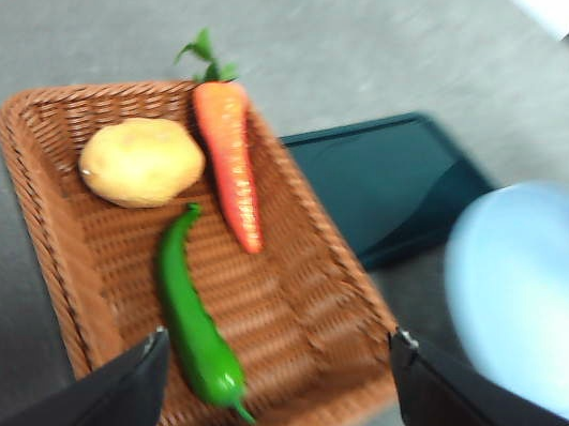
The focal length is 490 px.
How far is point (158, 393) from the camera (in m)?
0.12
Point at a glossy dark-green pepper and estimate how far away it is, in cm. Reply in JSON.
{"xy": [193, 316], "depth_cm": 31.5}
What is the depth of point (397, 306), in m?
0.42
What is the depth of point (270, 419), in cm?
30.0
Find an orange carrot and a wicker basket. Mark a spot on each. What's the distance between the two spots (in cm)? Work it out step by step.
Orange carrot: pixel (228, 162), depth ≈ 37.5 cm
Wicker basket: pixel (49, 247), depth ≈ 28.7 cm
Offset across the image ≈ 11.6 cm
Depth offset = 37.5 - 28.7 = 8.8 cm
Distance = sqrt(offset across the image^2 + depth offset^2) = sqrt(11.6^2 + 8.8^2) = 14.6 cm
